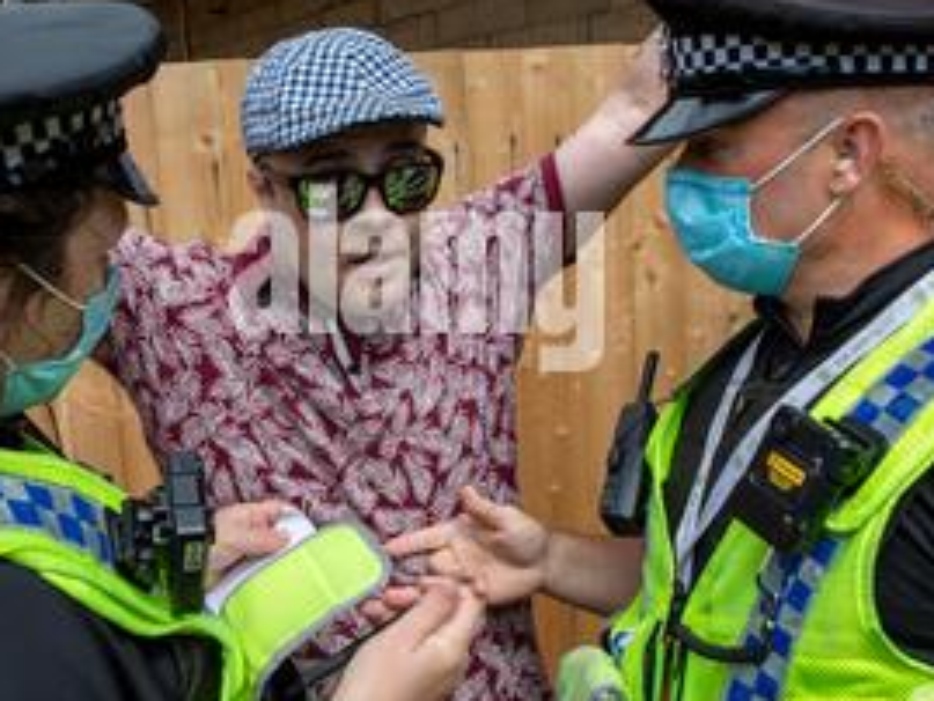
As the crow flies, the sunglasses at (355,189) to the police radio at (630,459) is 306 millimetres.
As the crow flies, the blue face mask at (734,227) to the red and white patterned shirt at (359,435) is 341 millimetres.
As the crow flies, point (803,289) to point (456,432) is 310 millimetres.
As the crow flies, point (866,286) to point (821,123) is 119 millimetres.
